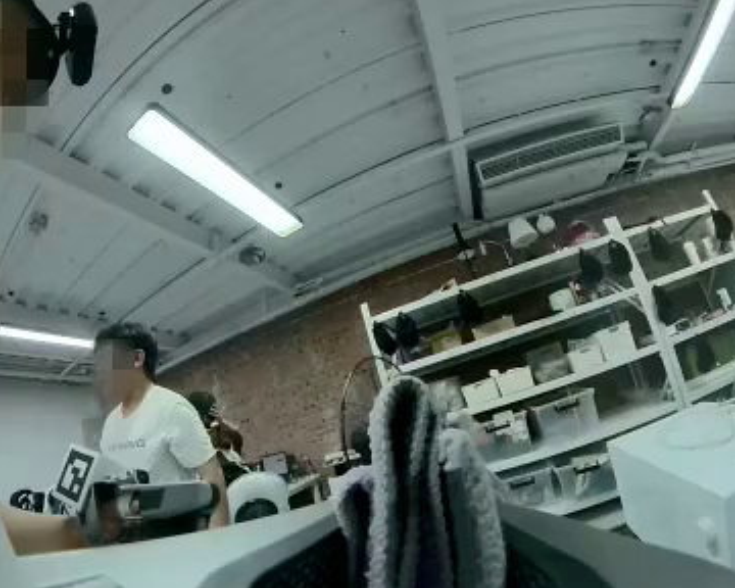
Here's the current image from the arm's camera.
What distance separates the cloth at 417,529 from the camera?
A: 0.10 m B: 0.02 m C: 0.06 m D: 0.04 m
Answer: C
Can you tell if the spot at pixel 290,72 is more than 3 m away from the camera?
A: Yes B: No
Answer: B
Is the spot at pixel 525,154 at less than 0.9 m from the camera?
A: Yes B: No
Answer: B
